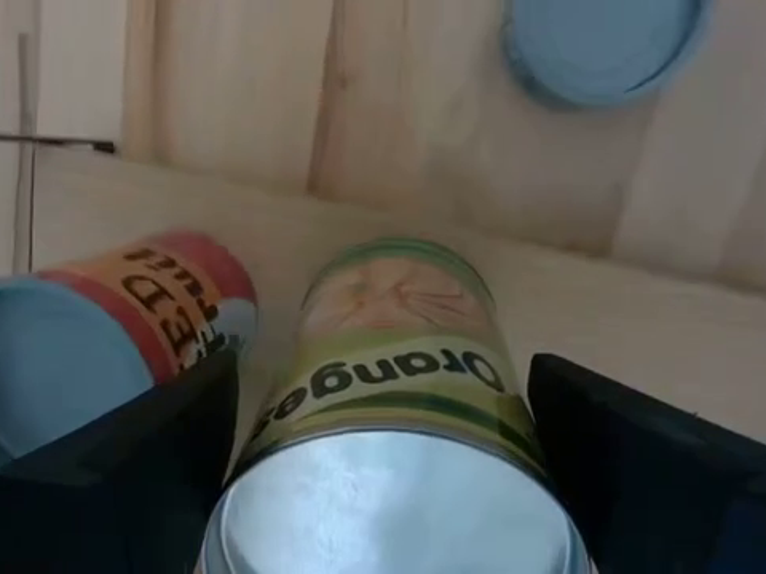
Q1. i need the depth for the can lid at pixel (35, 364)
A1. 5.4 in

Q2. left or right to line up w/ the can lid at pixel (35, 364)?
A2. left

